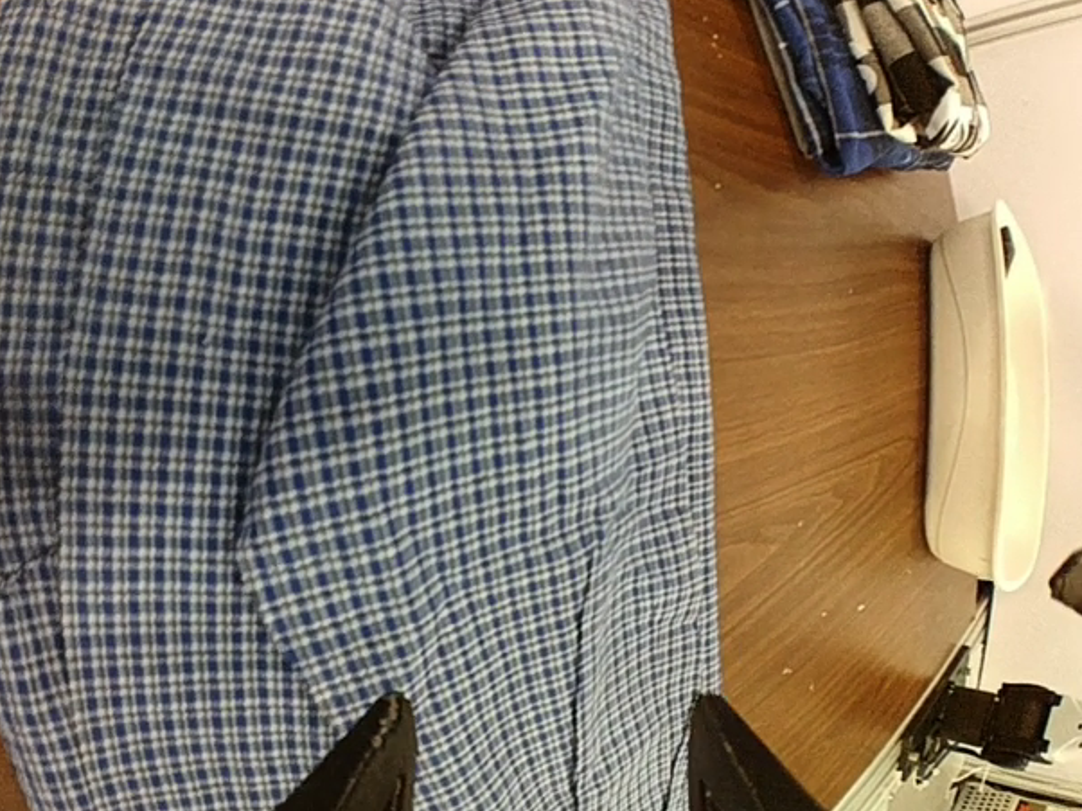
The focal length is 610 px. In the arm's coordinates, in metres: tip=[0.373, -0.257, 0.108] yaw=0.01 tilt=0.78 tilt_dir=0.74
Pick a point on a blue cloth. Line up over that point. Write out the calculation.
Blue cloth: at (847, 141)
Where the gripper would land: (380, 615)
Offset right in the image ≈ 0.260 m
Offset up in the image ≈ 0.226 m
Image right, in the arm's axes = (cos(yaw), sin(yaw)) = (cos(0.01), sin(0.01)) = (1.000, 0.010)
Image up, in the arm's axes = (-sin(yaw), cos(yaw)) = (-0.010, 1.000)
Move = offset right × image right + offset up × image up = 0.260 × (1.000, 0.010) + 0.226 × (-0.010, 1.000) = (0.258, 0.229) m
Goal = tip + move = (0.373, -0.257) + (0.258, 0.229) = (0.631, -0.028) m
Distance to move = √(0.258² + 0.229²) = 0.345 m
Lined up already (within 0.02 m)? 0.345 ≥ 0.02, so no
